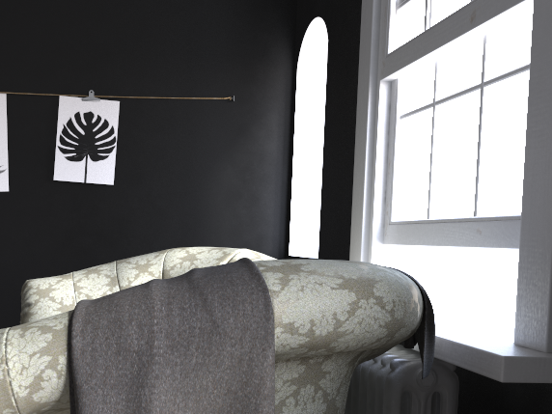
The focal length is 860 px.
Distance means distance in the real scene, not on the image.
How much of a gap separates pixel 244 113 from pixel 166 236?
3.35 feet

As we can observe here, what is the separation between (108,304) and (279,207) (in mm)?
4454

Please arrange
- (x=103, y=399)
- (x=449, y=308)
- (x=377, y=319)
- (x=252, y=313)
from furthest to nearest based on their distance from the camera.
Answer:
1. (x=449, y=308)
2. (x=377, y=319)
3. (x=252, y=313)
4. (x=103, y=399)

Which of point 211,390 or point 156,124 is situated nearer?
point 211,390

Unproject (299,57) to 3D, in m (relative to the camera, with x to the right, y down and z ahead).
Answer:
(0.16, -1.02, 6.02)

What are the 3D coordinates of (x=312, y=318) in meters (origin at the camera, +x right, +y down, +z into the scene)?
(0.07, 0.23, 1.72)

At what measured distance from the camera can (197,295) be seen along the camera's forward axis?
1.67 meters

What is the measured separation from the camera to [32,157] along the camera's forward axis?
227 inches

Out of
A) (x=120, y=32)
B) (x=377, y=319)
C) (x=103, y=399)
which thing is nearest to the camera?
(x=103, y=399)

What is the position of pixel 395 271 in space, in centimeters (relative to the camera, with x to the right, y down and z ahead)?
(28, 15, 202)

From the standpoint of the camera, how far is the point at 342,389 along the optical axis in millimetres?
2111

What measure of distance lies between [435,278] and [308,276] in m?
2.35

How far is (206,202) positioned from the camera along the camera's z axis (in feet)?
19.6

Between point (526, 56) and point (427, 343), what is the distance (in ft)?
3.36

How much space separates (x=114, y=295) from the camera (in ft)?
5.53

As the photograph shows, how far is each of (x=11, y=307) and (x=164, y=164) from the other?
1.43m

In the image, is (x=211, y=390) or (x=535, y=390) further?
(x=535, y=390)

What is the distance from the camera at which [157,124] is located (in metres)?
5.93

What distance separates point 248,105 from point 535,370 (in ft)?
13.6

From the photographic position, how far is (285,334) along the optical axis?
1704 millimetres

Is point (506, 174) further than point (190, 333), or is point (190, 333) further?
point (506, 174)

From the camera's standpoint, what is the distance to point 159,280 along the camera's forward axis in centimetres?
176

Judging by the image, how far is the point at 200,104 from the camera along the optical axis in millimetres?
5998
